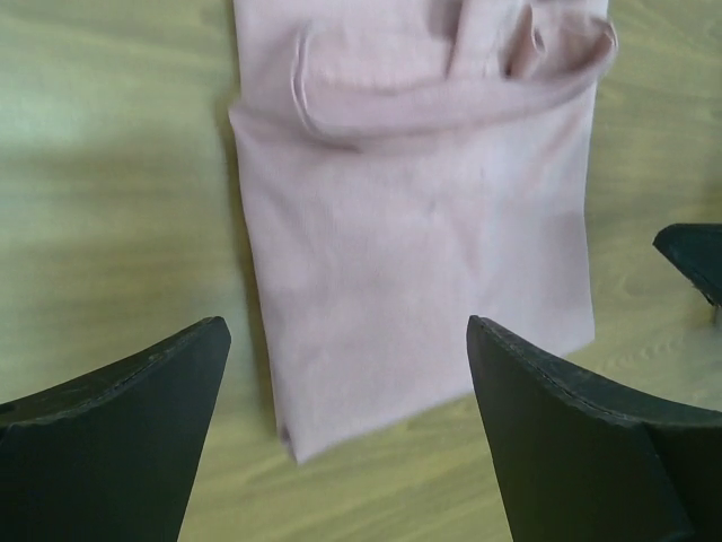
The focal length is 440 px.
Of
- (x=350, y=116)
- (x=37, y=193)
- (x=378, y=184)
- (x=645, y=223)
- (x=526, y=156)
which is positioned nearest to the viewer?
(x=37, y=193)

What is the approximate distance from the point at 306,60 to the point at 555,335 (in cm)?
21.9

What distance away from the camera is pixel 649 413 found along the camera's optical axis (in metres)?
0.068

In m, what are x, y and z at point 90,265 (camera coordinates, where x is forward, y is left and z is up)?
(0.172, 0.107, 0.004)

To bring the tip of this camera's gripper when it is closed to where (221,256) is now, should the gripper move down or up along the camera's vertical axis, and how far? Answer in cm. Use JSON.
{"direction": "up", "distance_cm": 2.5}

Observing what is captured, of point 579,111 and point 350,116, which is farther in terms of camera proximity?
point 579,111

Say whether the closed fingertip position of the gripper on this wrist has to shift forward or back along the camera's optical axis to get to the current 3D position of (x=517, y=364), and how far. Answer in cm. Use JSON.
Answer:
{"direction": "back", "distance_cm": 4.5}

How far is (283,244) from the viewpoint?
199mm

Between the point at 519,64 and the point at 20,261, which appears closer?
the point at 20,261

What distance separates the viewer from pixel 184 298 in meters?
0.192

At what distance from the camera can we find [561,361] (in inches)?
3.96

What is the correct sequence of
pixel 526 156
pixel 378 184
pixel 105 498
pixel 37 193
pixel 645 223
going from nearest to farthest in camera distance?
pixel 105 498
pixel 37 193
pixel 378 184
pixel 526 156
pixel 645 223

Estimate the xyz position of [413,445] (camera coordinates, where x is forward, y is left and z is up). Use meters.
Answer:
(0.278, -0.031, -0.106)

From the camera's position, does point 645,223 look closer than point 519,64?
No

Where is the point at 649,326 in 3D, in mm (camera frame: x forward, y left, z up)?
(392, -256, -44)

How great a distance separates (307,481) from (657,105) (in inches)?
14.20

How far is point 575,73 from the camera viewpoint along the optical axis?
227mm

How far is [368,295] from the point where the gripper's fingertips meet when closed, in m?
0.067

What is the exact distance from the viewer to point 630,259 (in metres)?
0.355

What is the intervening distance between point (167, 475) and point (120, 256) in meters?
0.103

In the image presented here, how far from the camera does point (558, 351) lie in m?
0.285

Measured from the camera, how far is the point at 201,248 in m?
0.191

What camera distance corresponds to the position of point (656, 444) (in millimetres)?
55

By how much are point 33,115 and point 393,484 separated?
26.2cm

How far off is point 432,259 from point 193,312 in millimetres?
120

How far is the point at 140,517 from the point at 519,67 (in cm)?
24.1

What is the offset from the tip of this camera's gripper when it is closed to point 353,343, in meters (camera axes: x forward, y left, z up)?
(0.065, -0.001, -0.016)
